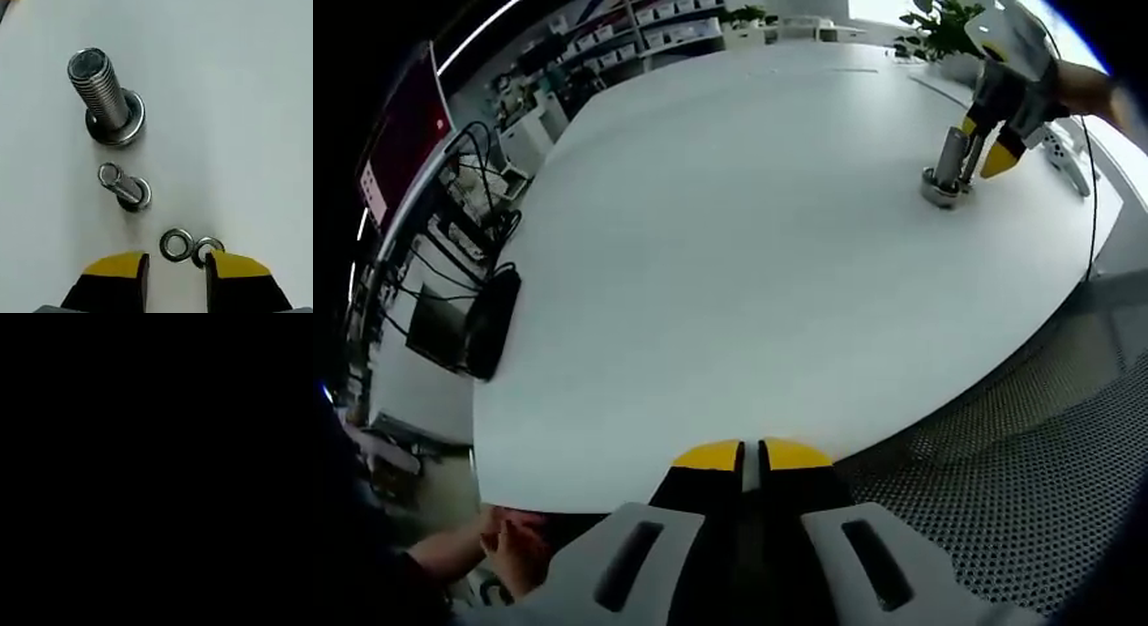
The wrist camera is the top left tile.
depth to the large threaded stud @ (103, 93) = 10.6 cm
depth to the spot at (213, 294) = 7.9 cm
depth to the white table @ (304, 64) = 16.6 cm
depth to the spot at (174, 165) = 14.9 cm
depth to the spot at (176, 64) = 17.0 cm
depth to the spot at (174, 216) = 14.0 cm
